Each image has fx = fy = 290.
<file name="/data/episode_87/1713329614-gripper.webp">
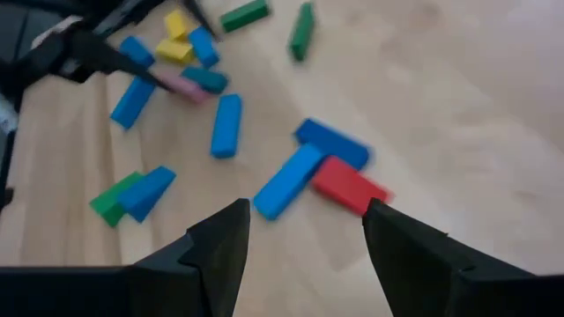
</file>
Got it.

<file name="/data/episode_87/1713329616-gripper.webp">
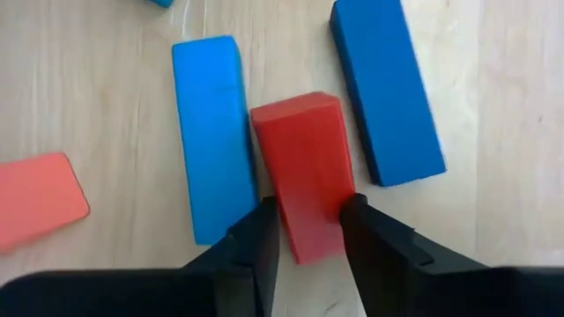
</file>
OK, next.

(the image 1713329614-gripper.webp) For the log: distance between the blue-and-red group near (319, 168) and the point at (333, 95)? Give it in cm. about 8.9 centimetres
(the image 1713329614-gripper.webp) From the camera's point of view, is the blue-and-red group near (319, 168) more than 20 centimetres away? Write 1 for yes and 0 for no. 1
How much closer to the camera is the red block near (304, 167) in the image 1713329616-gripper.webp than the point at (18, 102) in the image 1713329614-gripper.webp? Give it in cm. 43.4 centimetres
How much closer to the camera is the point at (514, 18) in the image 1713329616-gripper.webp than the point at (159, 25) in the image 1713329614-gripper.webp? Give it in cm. 38.3 centimetres
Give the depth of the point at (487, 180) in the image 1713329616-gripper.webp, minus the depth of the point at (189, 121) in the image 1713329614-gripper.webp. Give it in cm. -24.4 centimetres
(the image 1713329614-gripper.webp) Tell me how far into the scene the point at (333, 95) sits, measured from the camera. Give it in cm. about 30.0 centimetres
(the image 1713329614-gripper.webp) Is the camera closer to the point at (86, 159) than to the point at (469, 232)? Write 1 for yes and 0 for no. 0
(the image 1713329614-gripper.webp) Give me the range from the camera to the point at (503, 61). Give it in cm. about 25.6 centimetres
